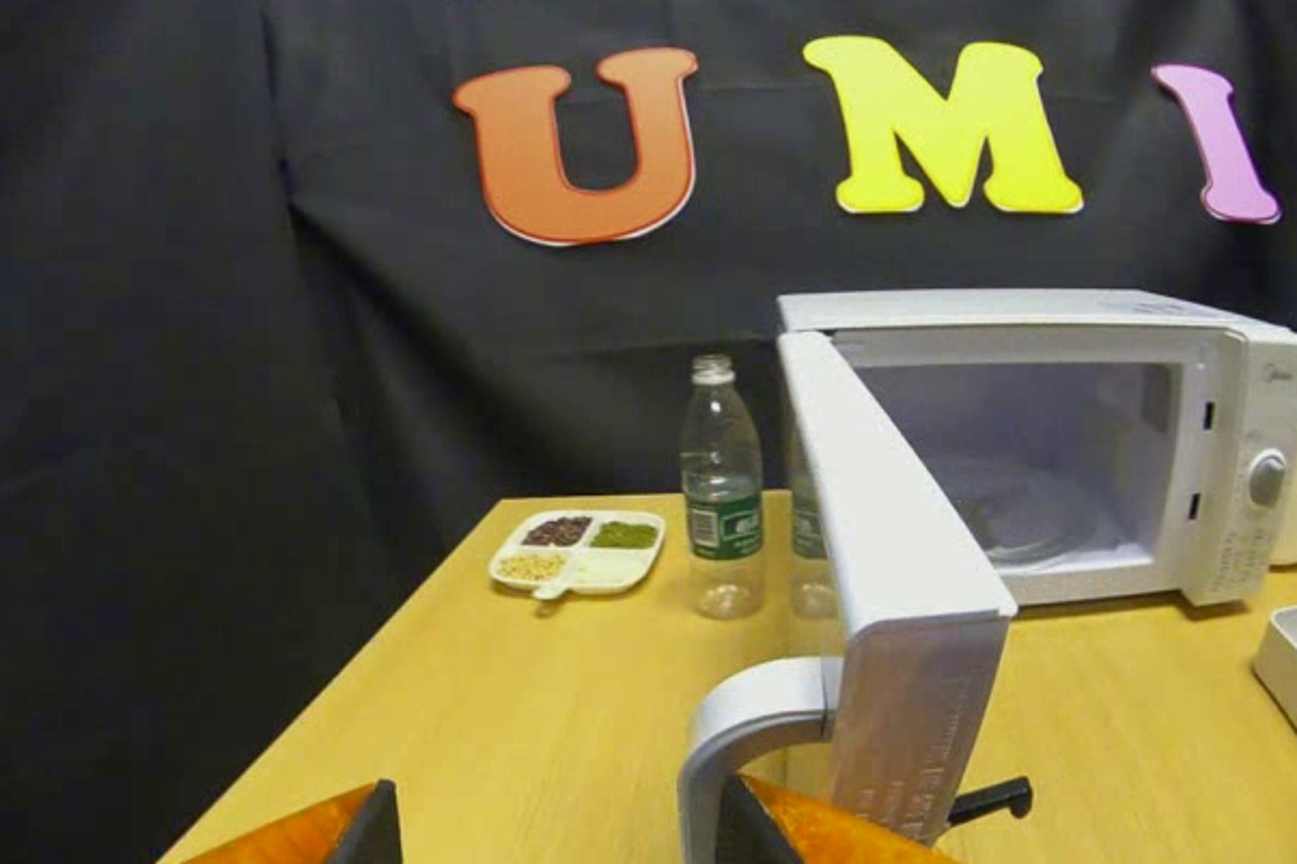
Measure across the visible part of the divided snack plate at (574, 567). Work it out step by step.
Physical size ≈ 14.9 cm
Edge pixels: (494, 554), (656, 554)
Apparent size = 656 - 494 = 162 px
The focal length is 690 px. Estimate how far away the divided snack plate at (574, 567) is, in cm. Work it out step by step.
Depth = focal length * physical size / apparent size = 690 * 14.9 / 162 = 63.5 cm
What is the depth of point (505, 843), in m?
0.317
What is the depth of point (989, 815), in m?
0.269
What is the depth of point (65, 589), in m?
0.560
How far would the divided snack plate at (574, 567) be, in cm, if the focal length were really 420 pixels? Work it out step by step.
Depth = focal length * physical size / apparent size = 420 * 14.9 / 162 = 38.6 cm
